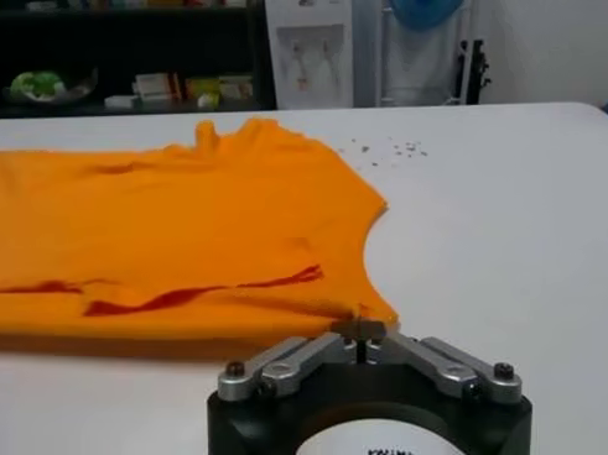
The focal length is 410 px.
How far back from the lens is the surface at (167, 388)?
23.6 centimetres
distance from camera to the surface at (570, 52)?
166.1 centimetres
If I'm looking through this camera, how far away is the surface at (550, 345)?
23.4 centimetres
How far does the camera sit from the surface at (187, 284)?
29.4 centimetres
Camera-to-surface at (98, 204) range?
42.2 centimetres
